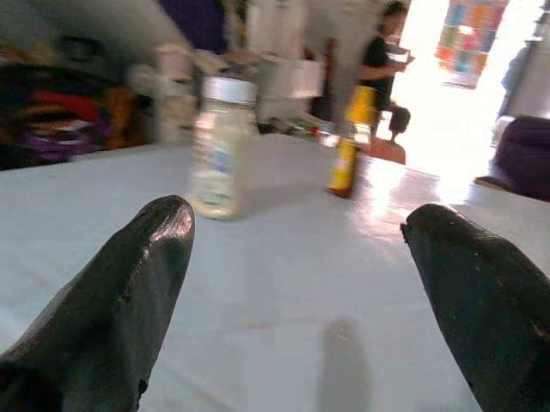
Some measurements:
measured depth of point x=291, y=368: 19.7 centimetres
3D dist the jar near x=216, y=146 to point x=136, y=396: 28.5 centimetres
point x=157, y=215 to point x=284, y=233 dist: 28.1 centimetres
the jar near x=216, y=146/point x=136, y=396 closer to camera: point x=136, y=396
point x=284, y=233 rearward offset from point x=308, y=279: 7.6 centimetres
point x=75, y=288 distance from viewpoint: 6.2 centimetres
